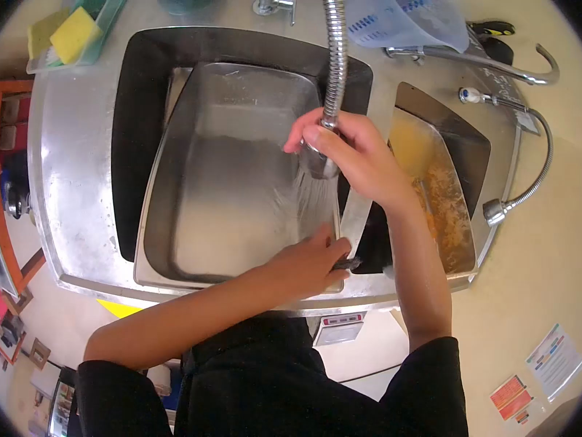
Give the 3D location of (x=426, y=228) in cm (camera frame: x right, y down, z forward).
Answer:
(16.0, 1.2, 23.0)

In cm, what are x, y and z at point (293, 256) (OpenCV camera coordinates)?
(0.4, 5.2, 30.9)

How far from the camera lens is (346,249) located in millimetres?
334

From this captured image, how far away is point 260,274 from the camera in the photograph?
11.15 inches

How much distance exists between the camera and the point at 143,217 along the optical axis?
0.939ft

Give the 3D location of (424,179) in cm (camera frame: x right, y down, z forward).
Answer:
(50.0, -14.5, 72.6)

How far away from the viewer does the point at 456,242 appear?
0.58 metres

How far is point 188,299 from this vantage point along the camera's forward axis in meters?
0.24

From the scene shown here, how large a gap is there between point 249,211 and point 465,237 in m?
0.65

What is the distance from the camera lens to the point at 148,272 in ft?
0.87

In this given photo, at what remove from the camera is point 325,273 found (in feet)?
1.01

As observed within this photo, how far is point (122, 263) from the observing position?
14.52 inches

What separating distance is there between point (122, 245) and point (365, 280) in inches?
22.81

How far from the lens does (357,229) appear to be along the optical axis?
1.533 feet
